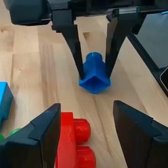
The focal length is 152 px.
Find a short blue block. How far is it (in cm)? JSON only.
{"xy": [95, 74], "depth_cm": 19.8}
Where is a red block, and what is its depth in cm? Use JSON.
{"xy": [75, 136], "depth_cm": 15.7}
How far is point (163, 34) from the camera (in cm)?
168.7
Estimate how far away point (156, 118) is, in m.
0.197
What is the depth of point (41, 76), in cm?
23.7
